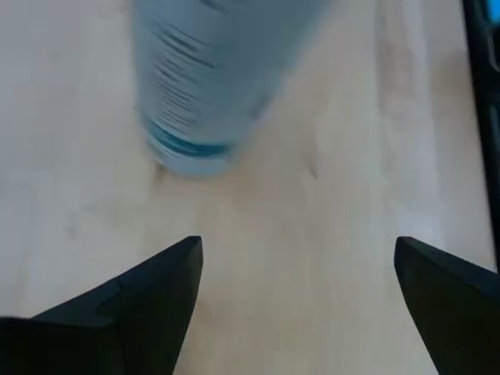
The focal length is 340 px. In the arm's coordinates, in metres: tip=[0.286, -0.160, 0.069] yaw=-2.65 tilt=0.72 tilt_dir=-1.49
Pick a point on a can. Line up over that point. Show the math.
Can: at (211, 77)
Where the gripper would land: (237, 268)
Error right in the picture ≈ -0.033 m
Error up in the picture ≈ 0.048 m
Picture right, in the arm's axes = (cos(yaw), sin(yaw)) = (cos(-2.65), sin(-2.65)) = (-0.882, -0.472)
Picture up, in the arm's axes = (-sin(yaw), cos(yaw)) = (0.472, -0.882)
Move = error right * picture right + error up * picture up = -0.033 * (-0.882, -0.472) + 0.048 * (0.472, -0.882) = (0.052, -0.027) m
New position = tip + move = (0.286, -0.160) + (0.052, -0.027) = (0.338, -0.187) m
Distance to move = sqrt(0.052^2 + (-0.027)^2) = 0.059 m
Lined up before the move (within 0.02 m)? 0.059 >= 0.02, so no
